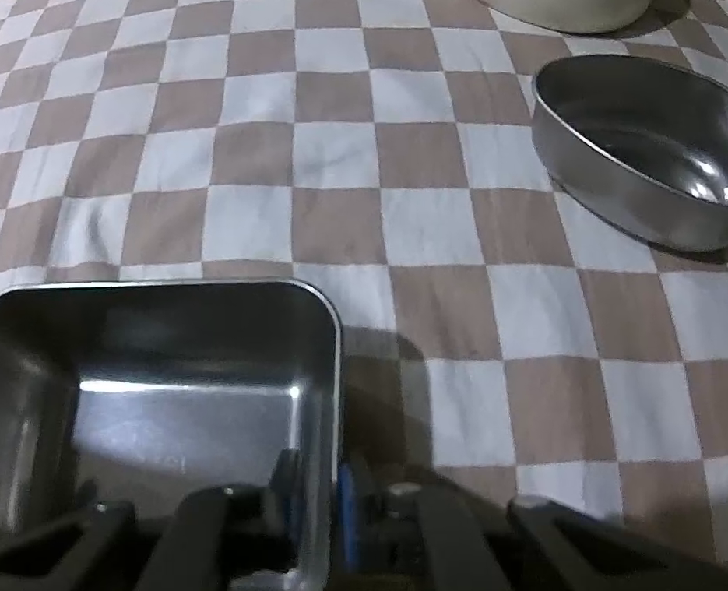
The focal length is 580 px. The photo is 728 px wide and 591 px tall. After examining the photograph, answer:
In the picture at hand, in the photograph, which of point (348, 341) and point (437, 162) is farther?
point (437, 162)

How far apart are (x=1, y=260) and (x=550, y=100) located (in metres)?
0.268

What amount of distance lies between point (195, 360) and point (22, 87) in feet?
0.812

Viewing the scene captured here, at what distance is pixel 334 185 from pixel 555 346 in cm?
11.8

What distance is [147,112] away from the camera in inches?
11.31

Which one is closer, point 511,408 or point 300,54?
point 511,408

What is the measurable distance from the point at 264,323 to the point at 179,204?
0.333ft

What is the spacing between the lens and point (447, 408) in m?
0.207

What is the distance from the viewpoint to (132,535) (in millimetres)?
77

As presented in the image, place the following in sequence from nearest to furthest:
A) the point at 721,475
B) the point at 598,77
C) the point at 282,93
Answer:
the point at 721,475, the point at 598,77, the point at 282,93

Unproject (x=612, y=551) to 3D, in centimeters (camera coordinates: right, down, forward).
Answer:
(3.6, 3.5, 7.1)

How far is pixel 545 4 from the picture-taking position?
0.298 m

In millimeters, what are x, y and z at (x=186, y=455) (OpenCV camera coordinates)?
(-64, 58, 197)

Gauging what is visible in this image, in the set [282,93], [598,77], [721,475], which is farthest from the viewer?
[282,93]

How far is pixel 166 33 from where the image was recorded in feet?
1.061

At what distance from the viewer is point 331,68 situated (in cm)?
29.7

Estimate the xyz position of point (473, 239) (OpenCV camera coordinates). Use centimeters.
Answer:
(4.6, -2.4, 24.2)

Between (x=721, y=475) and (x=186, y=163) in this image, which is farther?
(x=186, y=163)

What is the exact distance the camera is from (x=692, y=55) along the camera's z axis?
30.6 cm

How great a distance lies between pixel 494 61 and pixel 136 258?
0.703 feet

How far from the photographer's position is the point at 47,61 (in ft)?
1.054

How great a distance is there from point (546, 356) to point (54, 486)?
19.7 centimetres

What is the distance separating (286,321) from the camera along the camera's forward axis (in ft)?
0.604
